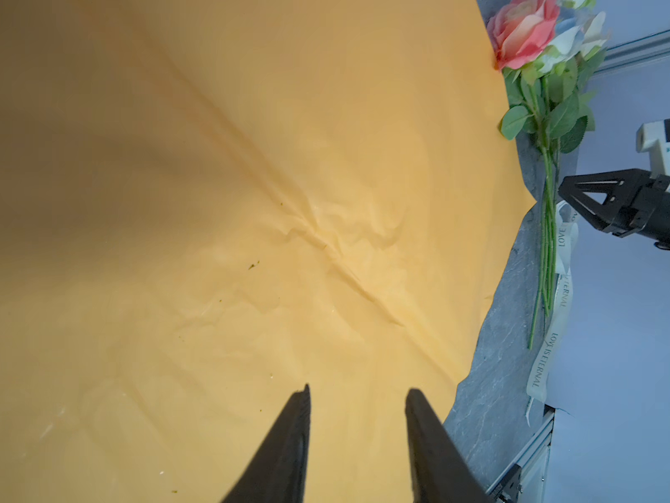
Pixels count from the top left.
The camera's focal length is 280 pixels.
<question>If I nudge the gripper to the left, will it move away from the bouquet at pixel column 549, row 39? Write 1 for yes and 0 for no.</question>
<answer>1</answer>
<question>Considering only down and up in the image, which one brings the gripper closer to the bouquet at pixel column 549, row 39?</question>
<answer>up</answer>
<question>If the gripper travels 50 centimeters the way it's pointing, do its fingertips pass the point level with the bouquet at pixel column 549, row 39? Write 1 for yes and 0 for no.</question>
<answer>1</answer>
